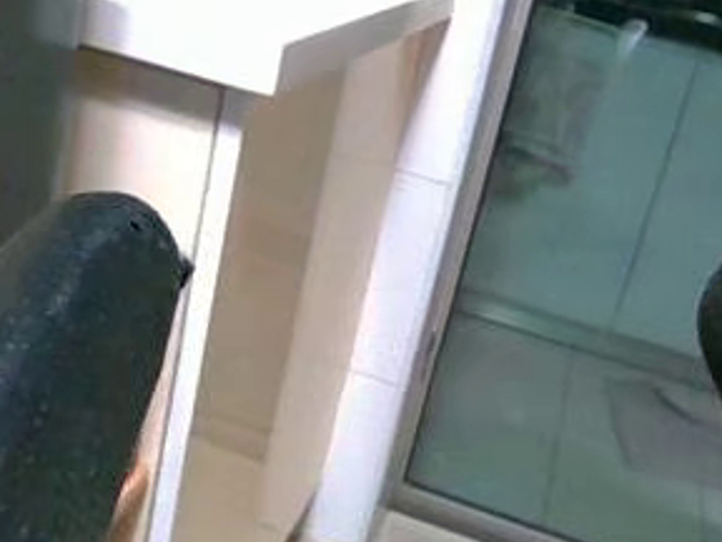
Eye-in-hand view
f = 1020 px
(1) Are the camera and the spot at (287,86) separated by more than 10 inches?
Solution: Yes.
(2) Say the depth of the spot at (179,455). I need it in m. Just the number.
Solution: 0.730
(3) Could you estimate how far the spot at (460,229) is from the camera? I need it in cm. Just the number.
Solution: 112.4
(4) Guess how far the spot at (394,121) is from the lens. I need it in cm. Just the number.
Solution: 101.7
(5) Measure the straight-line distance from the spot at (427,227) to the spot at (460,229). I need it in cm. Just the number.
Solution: 5.7
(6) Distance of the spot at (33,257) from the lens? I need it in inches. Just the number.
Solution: 3.2
